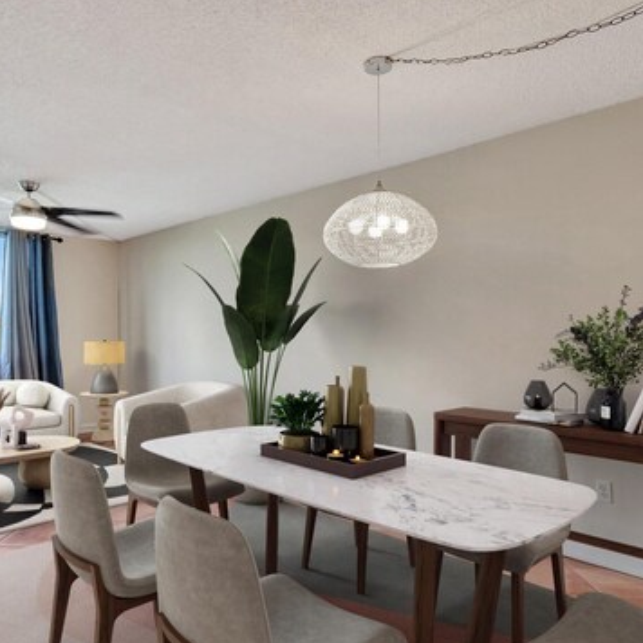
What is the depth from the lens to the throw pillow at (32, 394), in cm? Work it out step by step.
Edges: (15, 394), (50, 394)
Physical size across the line of sight ≈ 36.5 cm
Size in pixels = 50 − 15 = 35 px
Focal length ≈ 560 px
Depth = focal length × physical size / size in pixels = 560 × 36.5 / 35 = 584.0 cm
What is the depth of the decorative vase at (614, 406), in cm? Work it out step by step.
Edges: (612, 386), (612, 430)
Physical size across the line of sight ≈ 21.4 cm
Size in pixels = 430 − 386 = 44 px
Depth = focal length × physical size / size in pixels = 560 × 21.4 / 44 = 272.4 cm
